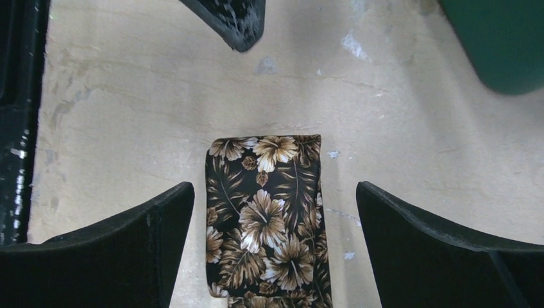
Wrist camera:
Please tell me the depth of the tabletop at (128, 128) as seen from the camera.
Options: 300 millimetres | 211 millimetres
211 millimetres
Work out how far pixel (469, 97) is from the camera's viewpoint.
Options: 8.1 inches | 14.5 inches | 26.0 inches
8.1 inches
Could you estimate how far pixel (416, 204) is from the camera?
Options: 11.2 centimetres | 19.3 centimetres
19.3 centimetres
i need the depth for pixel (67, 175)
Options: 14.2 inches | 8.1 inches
8.1 inches
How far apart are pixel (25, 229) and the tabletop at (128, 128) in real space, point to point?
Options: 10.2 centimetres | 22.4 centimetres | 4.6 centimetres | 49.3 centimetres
10.2 centimetres
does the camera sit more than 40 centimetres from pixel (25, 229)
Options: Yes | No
No
